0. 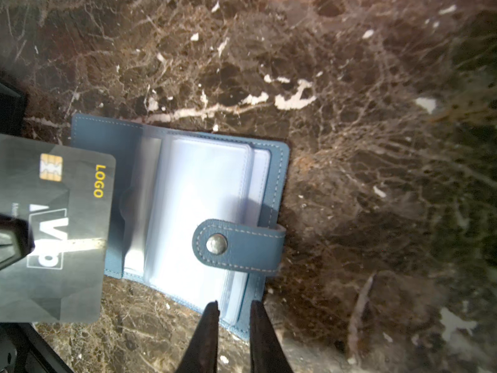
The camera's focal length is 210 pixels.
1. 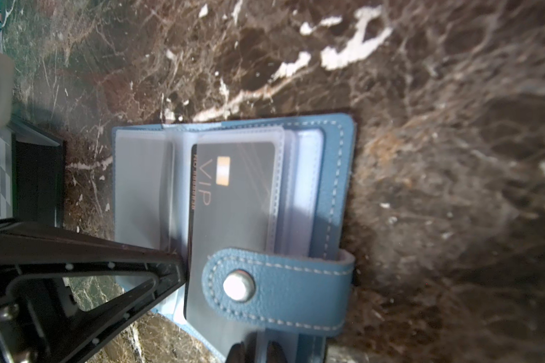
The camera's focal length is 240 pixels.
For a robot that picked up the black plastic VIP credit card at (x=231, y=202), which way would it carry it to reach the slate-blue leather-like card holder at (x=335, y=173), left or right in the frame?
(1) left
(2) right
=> (2) right
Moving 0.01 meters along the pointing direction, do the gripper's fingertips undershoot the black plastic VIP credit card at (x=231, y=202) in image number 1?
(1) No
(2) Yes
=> (2) Yes
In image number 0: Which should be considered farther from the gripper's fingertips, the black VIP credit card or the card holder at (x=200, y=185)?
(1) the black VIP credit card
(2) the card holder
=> (1) the black VIP credit card
